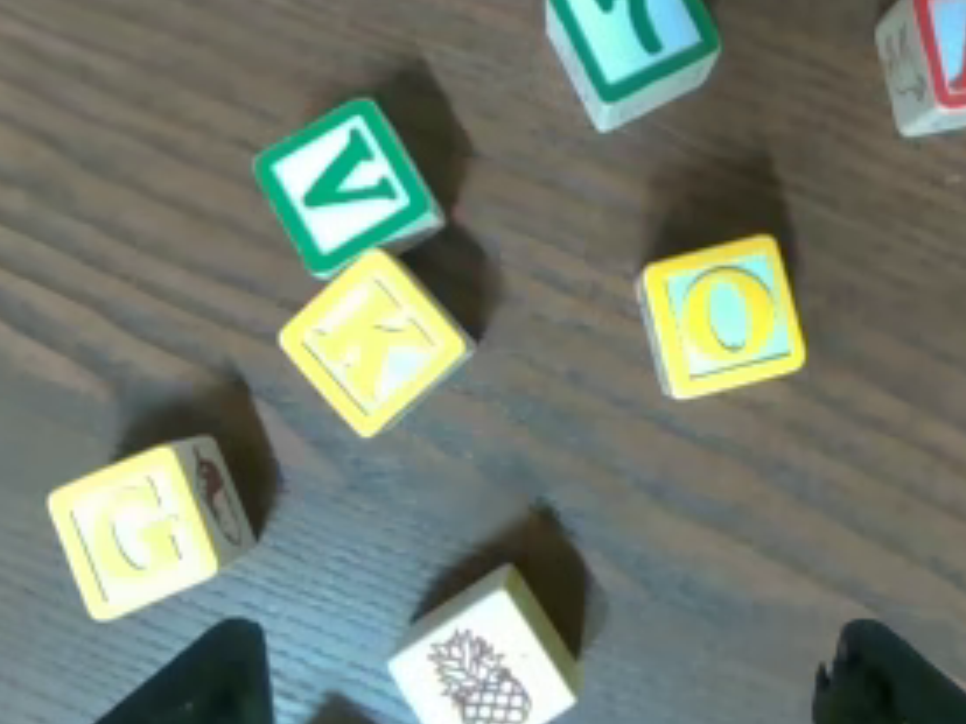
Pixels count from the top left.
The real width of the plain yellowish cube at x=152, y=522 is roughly 3.8 cm.
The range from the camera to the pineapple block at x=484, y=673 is 23.9 cm.
